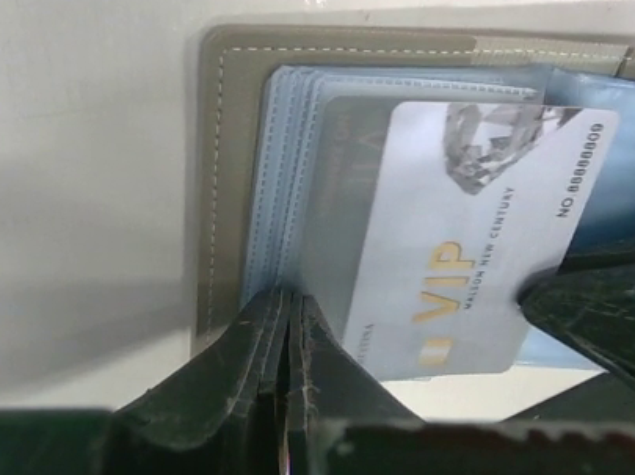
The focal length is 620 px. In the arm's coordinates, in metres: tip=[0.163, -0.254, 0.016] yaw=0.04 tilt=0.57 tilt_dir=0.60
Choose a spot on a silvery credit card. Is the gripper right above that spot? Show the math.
Silvery credit card: at (447, 203)
Where the gripper would land: (277, 282)
Gap right in the image ~ 0.035 m
Gap up in the image ~ 0.024 m
Image right, in the arm's axes = (cos(yaw), sin(yaw)) = (cos(0.04), sin(0.04)) = (0.999, 0.040)
Image up, in the arm's axes = (-sin(yaw), cos(yaw)) = (-0.040, 0.999)
Move = gap right * image right + gap up * image up = 0.035 * (0.999, 0.040) + 0.024 * (-0.040, 0.999) = (0.034, 0.025) m
New position = tip + move = (0.163, -0.254) + (0.034, 0.025) = (0.197, -0.229) m
Distance to move = sqrt(0.034**2 + 0.025**2) = 0.042 m
Lined up (within 0.02 m)? 0.042 >= 0.02, so no
